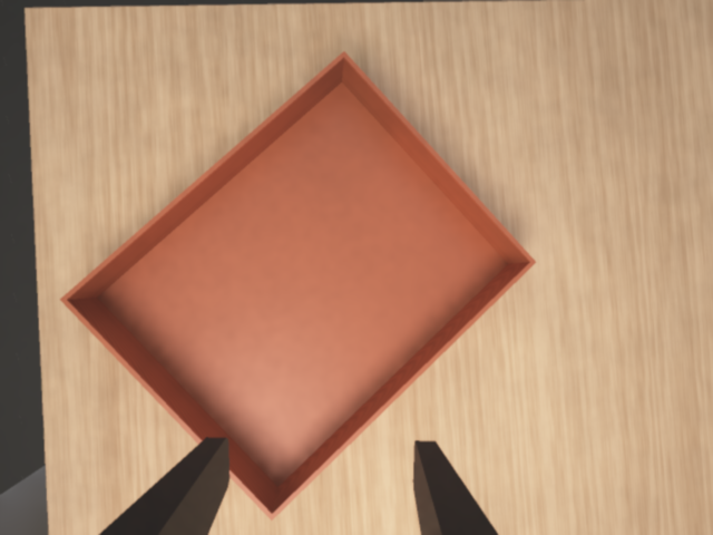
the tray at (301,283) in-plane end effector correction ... left 1.6 inches, up 0.2 inches
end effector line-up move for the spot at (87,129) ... left 8.7 inches, up 5.3 inches
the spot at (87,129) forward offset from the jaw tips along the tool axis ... 10.0 inches
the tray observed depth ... 13.9 inches
